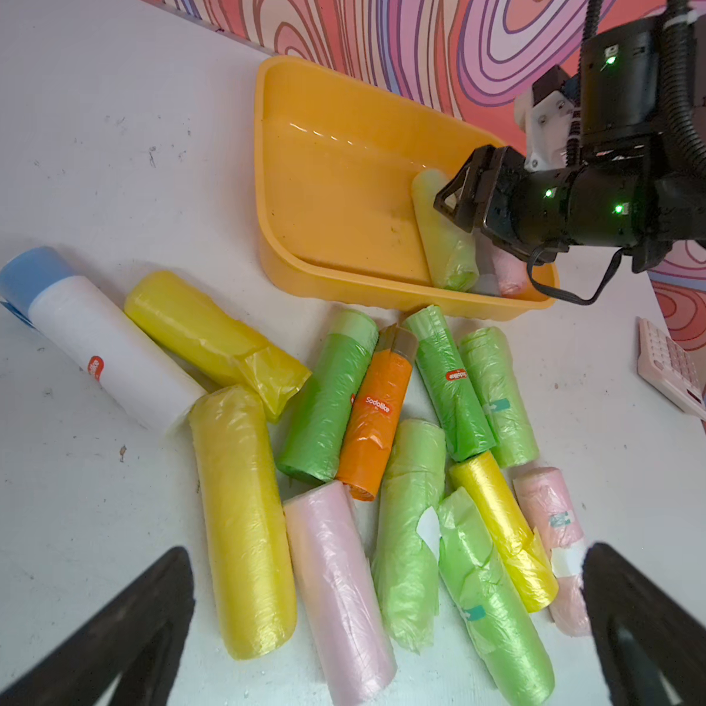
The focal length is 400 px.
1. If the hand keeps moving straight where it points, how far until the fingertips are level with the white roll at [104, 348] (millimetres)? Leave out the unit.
173
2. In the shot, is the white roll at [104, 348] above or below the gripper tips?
above
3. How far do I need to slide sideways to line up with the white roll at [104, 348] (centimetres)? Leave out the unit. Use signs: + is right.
-18.6
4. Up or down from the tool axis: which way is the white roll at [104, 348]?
down
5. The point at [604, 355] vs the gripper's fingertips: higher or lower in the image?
higher
